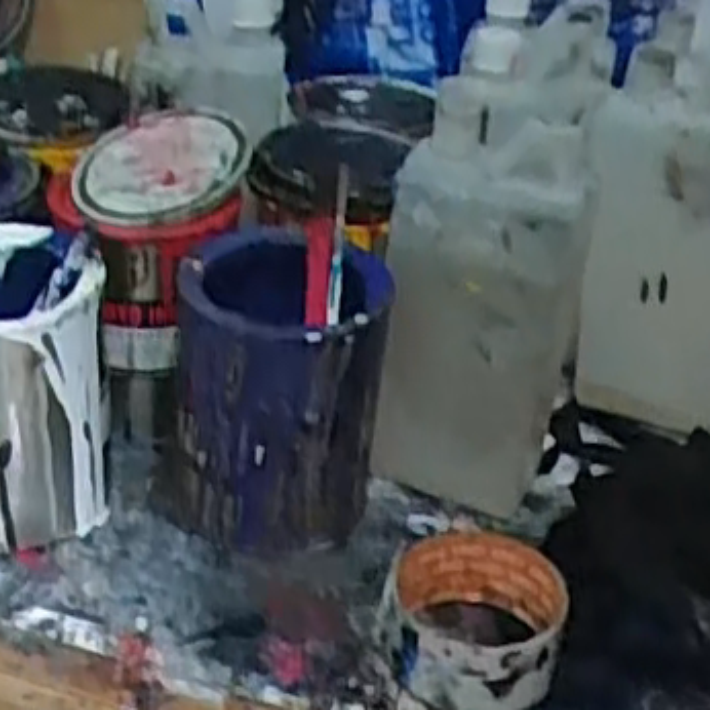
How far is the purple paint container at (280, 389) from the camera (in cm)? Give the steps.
Edges: (284, 227), (270, 553)
Actual span ~ 17.7 cm
Apparent span = sqrt((284 - 270)**2 + (553 - 227)**2) = 326 px
Focal length ~ 1260 px
Depth = focal length * actual span / apparent span = 1260 * 17.7 / 326 = 68.4 cm
